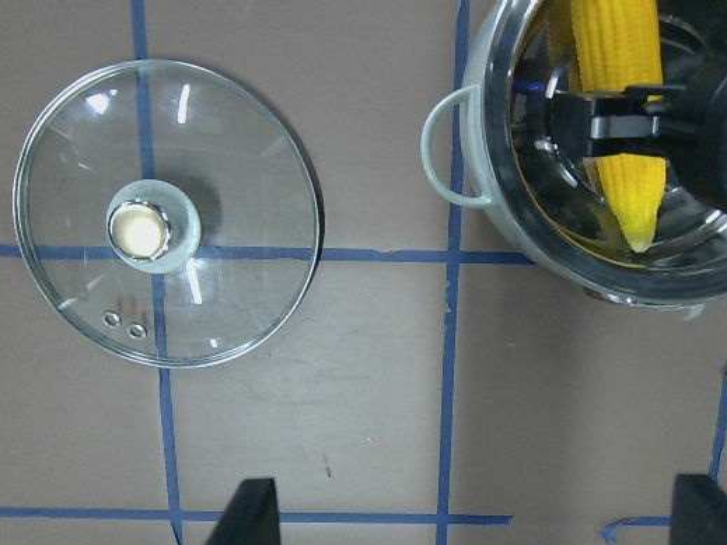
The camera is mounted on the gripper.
[request] Which way would a fan aimed from the corn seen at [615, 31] at the lid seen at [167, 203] push the air, left or right as seen by the camera?
[reply] left
[request] To get the corn sliding toward the lid, which side of it do I hit, left or right, camera view?
[reply] right
